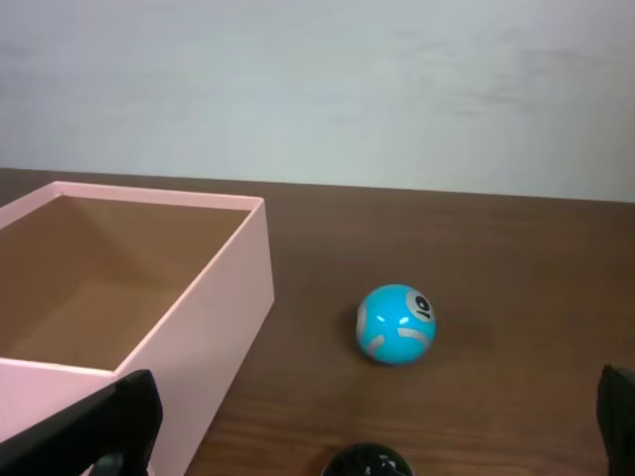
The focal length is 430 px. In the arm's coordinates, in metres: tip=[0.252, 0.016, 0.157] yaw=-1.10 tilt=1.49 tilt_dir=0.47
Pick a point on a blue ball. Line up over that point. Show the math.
Blue ball: pixel (394, 328)
Going straight down, the gripper lands: below the picture
Gap right in the picture ≈ 0.020 m
Gap up in the picture ≈ 0.164 m
Picture right, in the arm's axes = (cos(yaw), sin(yaw)) = (cos(-1.10), sin(-1.10)) = (0.454, -0.891)
Picture up, in the arm's axes = (-sin(yaw), cos(yaw)) = (0.891, 0.454)
Move = gap right × picture right + gap up × picture up = 0.020 × (0.454, -0.891) + 0.164 × (0.891, 0.454) = (0.155, 0.057) m
Goal = tip + move = (0.252, 0.016) + (0.155, 0.057) = (0.407, 0.073) m
Distance to move = √(0.155² + 0.057²) = 0.165 m
Lined up to begin with (within 0.02 m)? 0.165 ≥ 0.02, so no
